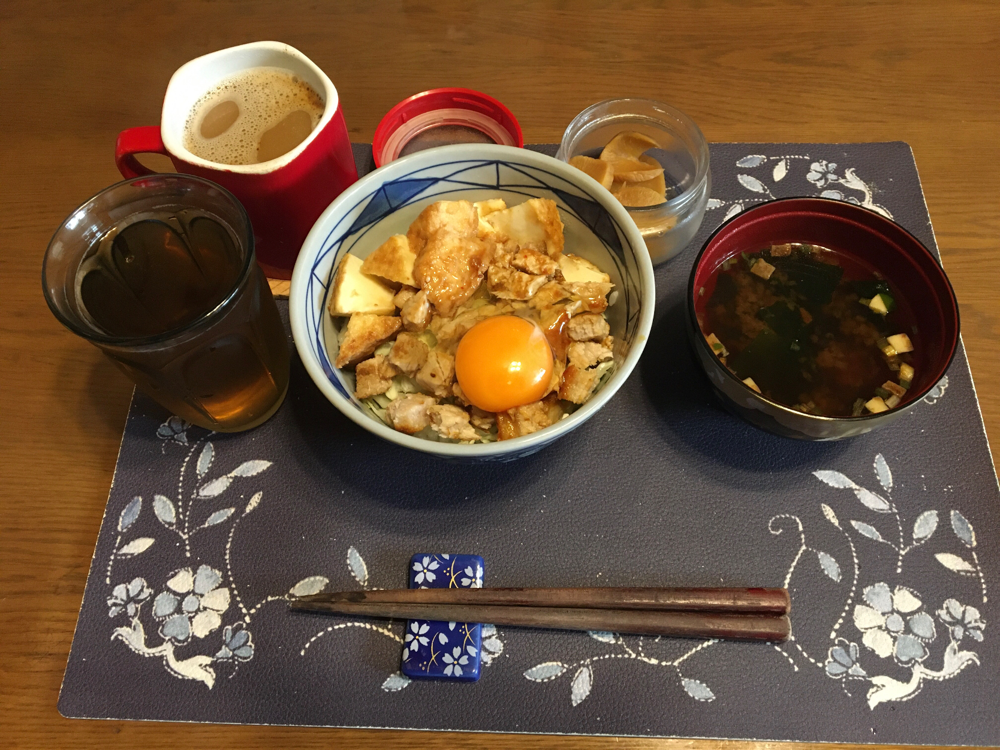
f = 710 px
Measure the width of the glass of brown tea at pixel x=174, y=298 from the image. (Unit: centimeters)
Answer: 7.7 centimeters
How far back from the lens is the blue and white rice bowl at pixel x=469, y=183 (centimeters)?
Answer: 31.9 centimeters
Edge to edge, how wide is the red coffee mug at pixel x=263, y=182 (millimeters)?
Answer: 89 millimeters
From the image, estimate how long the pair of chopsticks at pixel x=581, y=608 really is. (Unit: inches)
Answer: 7.6 inches
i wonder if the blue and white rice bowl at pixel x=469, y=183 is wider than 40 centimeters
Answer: no
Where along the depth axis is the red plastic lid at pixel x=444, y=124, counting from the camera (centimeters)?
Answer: 40.8 centimeters
